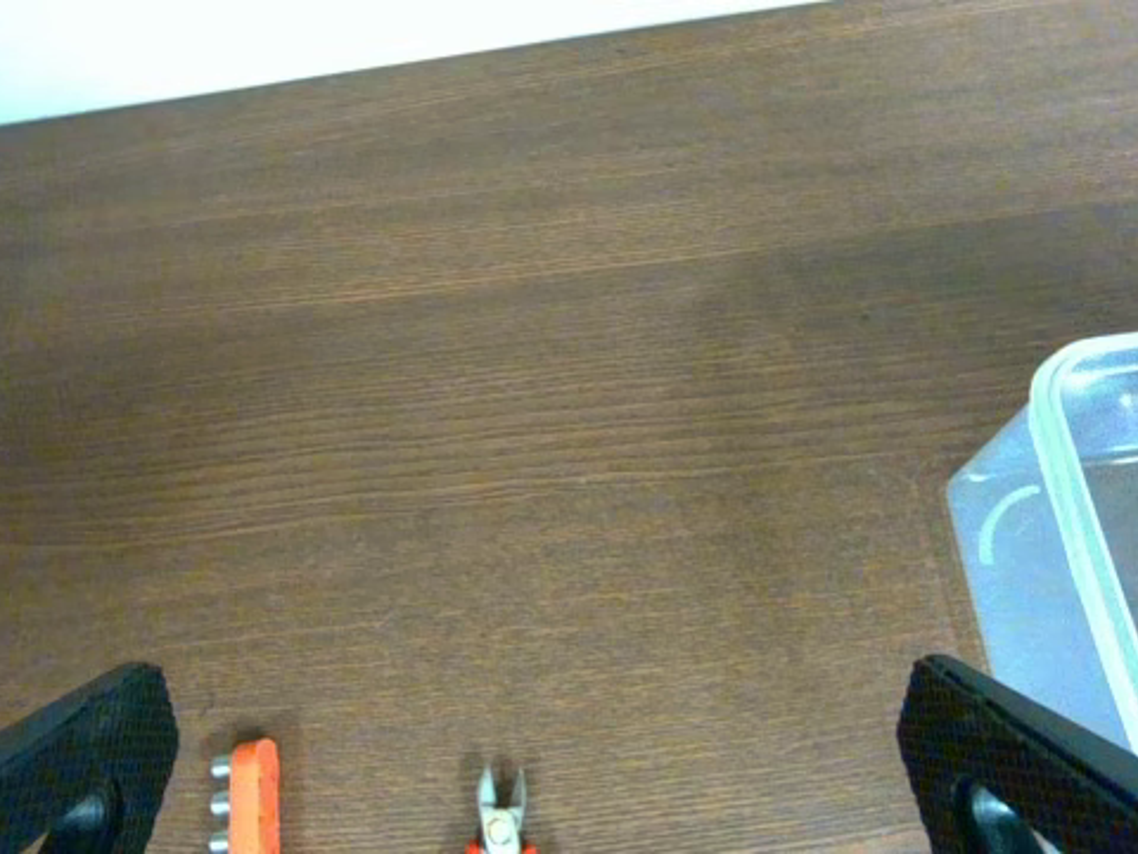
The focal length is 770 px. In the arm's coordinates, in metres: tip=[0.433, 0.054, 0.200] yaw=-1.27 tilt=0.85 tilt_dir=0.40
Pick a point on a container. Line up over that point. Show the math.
Container: at (1113, 660)
Spot straight below the gripper: (598, 731)
Error right in the image ~ 0.133 m
Error up in the image ~ 0.015 m
Image right, in the arm's axes = (cos(yaw), sin(yaw)) = (cos(-1.27), sin(-1.27)) = (0.296, -0.955)
Image up, in the arm's axes = (-sin(yaw), cos(yaw)) = (0.955, 0.296)
Move = error right * image right + error up * image up = 0.133 * (0.296, -0.955) + 0.015 * (0.955, 0.296) = (0.054, -0.123) m
Target = tip + move = (0.433, 0.054) + (0.054, -0.123) = (0.487, -0.069) m
Distance to move = sqrt(0.054**2 + (-0.123)**2) = 0.134 m
Lined up to begin with (within 0.02 m)? 0.134 >= 0.02, so no
